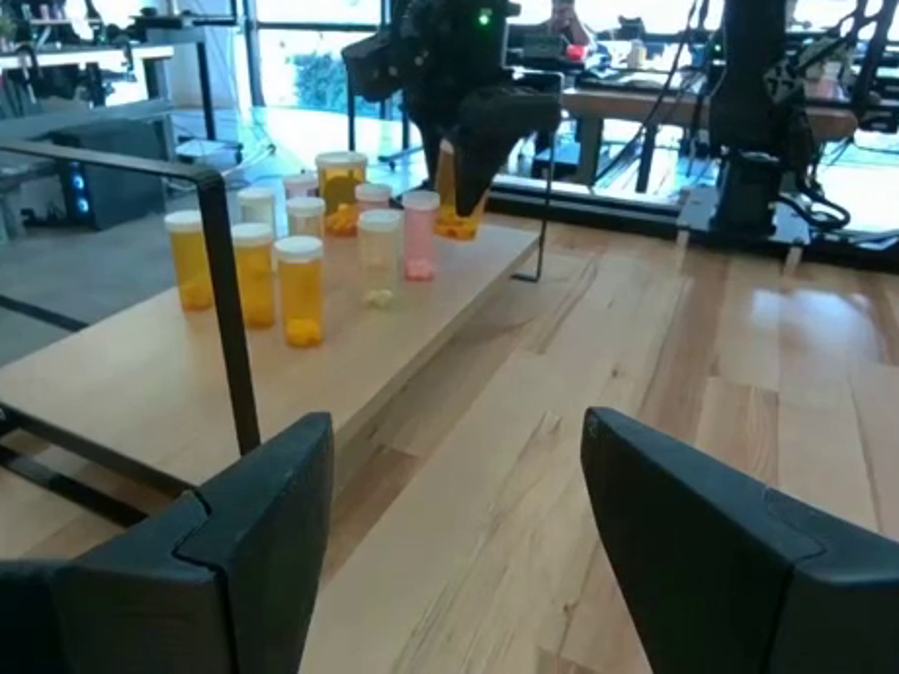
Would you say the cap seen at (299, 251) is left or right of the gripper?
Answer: Left
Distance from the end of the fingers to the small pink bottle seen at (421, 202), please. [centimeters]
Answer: 35.5 centimeters
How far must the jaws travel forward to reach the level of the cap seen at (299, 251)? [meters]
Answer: 0.264 meters
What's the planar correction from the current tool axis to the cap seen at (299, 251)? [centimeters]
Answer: 6.8 centimeters to the left, 2.8 centimeters down
